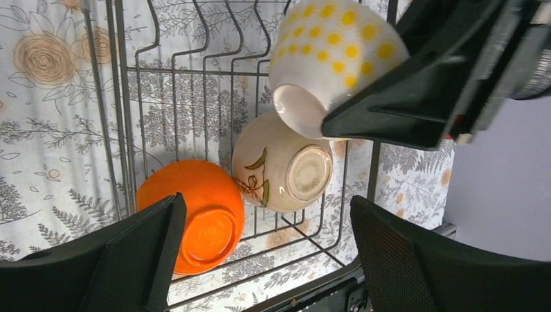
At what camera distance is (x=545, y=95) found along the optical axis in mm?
192

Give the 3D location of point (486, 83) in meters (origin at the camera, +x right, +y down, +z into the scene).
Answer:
(0.123, -0.042, 0.175)

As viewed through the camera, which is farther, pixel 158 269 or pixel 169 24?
pixel 169 24

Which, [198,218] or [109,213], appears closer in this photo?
[198,218]

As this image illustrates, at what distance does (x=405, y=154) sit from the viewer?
564 mm

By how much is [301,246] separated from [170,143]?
10.08 inches

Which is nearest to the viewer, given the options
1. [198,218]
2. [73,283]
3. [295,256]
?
[73,283]

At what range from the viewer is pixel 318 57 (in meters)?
0.197

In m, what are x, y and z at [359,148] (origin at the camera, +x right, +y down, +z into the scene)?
(0.135, -0.011, 0.481)

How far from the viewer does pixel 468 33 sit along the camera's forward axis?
0.151 metres

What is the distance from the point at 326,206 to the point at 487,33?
34.3 cm

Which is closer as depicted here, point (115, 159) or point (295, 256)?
point (115, 159)

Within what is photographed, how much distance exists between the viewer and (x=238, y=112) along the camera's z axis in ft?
1.122

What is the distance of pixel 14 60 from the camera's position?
222 millimetres

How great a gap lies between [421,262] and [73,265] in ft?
0.277

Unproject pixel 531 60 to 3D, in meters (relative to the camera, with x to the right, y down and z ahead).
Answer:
(0.145, -0.054, 0.170)

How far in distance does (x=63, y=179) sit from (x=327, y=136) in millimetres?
230

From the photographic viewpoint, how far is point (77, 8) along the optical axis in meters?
0.237

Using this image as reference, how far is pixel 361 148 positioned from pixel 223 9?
0.973ft

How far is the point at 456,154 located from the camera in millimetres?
747

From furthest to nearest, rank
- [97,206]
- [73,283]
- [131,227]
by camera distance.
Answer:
[97,206] → [131,227] → [73,283]

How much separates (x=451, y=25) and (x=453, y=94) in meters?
0.039

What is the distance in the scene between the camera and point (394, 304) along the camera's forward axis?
95mm
